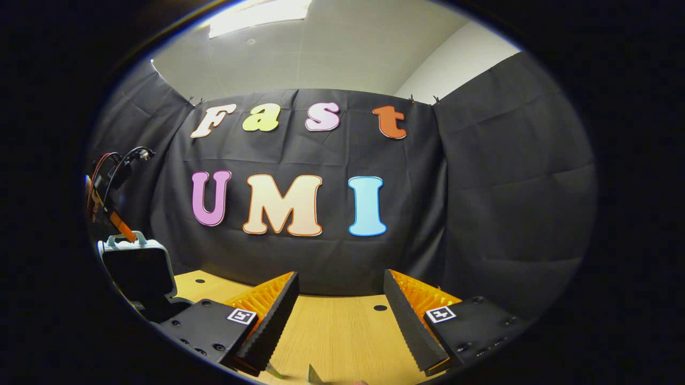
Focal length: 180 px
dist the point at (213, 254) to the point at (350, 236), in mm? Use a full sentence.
The vector from the point at (213, 254) to the point at (350, 236) has a length of 673 mm.
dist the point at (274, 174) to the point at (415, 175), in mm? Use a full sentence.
The vector from the point at (274, 174) to the point at (415, 175) has a length of 683 mm.
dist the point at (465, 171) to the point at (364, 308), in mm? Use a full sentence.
The vector from the point at (465, 171) to the point at (364, 308) has a length of 892 mm.
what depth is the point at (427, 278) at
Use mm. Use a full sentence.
The point at (427, 278) is at a depth of 717 mm.
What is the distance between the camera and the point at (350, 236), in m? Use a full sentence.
The camera sees the point at (350, 236) at a depth of 0.698 m.
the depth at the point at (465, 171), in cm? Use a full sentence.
The point at (465, 171) is at a depth of 73.2 cm.
